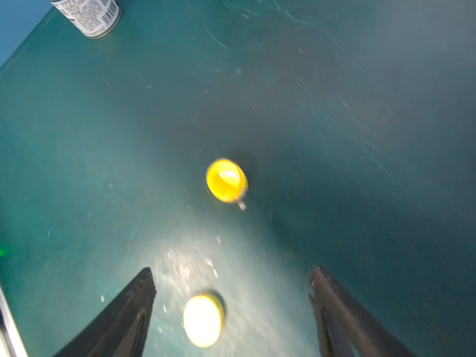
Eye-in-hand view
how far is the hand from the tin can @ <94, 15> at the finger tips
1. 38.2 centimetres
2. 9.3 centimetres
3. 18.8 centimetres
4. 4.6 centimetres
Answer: 1
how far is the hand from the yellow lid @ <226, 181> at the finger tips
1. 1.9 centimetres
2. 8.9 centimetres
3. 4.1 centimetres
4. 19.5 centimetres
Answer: 2
